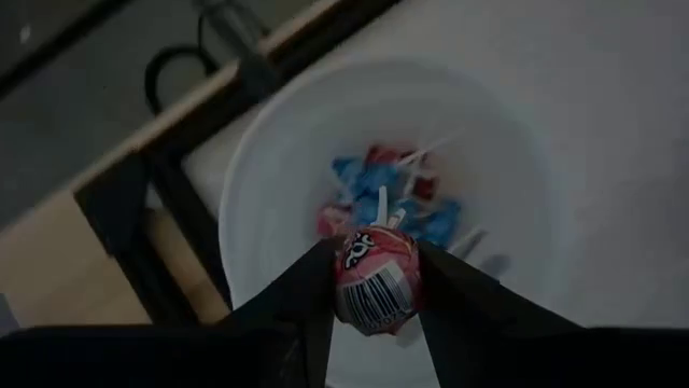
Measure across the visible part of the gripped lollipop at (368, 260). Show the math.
True size ≈ 2.2 cm
Endpoints: (336, 260), (419, 262)
Size in pixels = √((419 − 336)² + (262 − 260)²) = 83 px
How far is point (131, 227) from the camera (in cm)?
26.1
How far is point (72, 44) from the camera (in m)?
1.276
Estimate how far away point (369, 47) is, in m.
0.273
